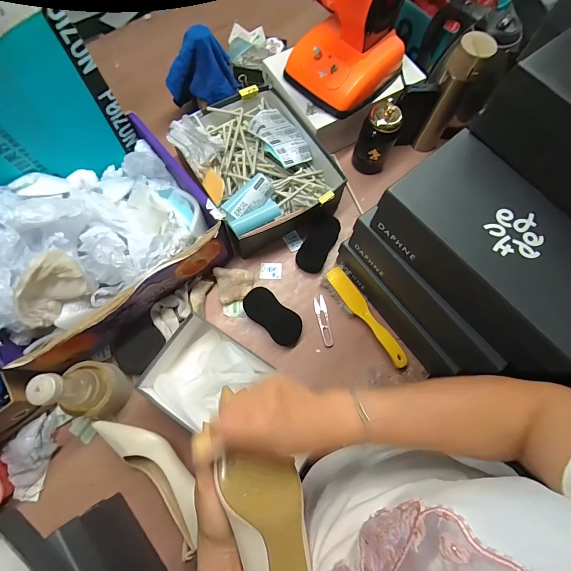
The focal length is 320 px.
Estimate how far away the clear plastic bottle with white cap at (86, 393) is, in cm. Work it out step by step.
Edges: (27, 383), (130, 396)
True span parallel to the image plane ≈ 16.5 cm
Span in pixels = √((130 - 27)² + (396 - 383)²) = 104 px
Distance = focal length × true span / span in pixels = 320 × 16.5 / 104 = 50.8 cm
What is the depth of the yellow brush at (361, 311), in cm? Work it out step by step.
Edges: (330, 269), (406, 366)
True span parallel to the image plane ≈ 24.4 cm
Span in pixels = √((406 - 330)² + (366 - 269)²) = 123 px
Distance = focal length × true span / span in pixels = 320 × 24.4 / 123 = 63.5 cm
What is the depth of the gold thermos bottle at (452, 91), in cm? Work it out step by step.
Edges: (487, 33), (412, 147)
True span parallel to the image plane ≈ 29.0 cm
Span in pixels = √((487 - 412)² + (147 - 33)²) = 136 px
Distance = focal length × true span / span in pixels = 320 × 29.0 / 136 = 68.2 cm
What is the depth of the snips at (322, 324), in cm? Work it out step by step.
Edges: (319, 295), (332, 347)
True span parallel to the image plane ≈ 10.8 cm
Span in pixels = √((332 - 319)² + (347 - 295)²) = 54 px
Distance = focal length × true span / span in pixels = 320 × 10.8 / 54 = 64.0 cm
